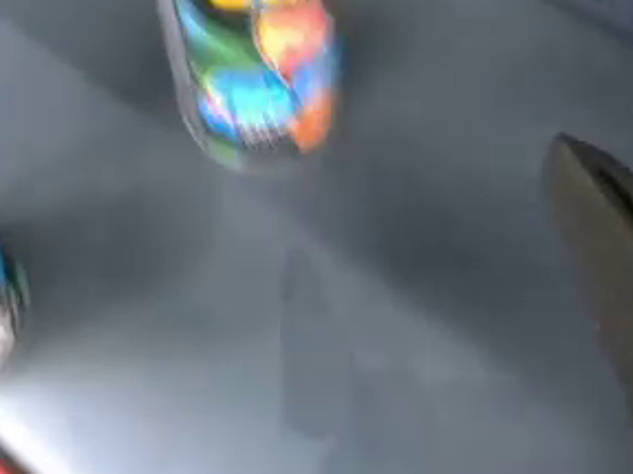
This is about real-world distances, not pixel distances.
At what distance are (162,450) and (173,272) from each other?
66 millimetres

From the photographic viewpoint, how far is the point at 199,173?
297 mm

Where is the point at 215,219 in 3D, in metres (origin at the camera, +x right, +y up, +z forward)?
(-0.042, 0.007, 0.290)

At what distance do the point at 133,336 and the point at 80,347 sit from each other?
0.020m

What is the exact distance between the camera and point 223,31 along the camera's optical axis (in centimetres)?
20.2

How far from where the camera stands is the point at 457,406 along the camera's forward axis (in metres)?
0.272

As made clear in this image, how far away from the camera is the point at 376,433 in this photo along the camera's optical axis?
266mm

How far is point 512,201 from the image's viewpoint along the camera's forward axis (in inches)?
11.90

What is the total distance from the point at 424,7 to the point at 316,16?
0.137 m

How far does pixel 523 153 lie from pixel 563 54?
0.176 feet

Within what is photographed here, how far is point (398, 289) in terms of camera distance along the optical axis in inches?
11.23

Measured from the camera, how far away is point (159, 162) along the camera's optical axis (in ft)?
0.976

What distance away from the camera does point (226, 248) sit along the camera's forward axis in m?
0.286

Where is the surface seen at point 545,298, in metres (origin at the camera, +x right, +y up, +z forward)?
(0.083, -0.022, 0.289)

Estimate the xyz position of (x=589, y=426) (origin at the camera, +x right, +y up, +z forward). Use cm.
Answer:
(9.2, -6.5, 27.4)

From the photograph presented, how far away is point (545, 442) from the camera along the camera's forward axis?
270mm

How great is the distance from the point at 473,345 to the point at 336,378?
52 mm

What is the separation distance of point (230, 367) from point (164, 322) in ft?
0.099
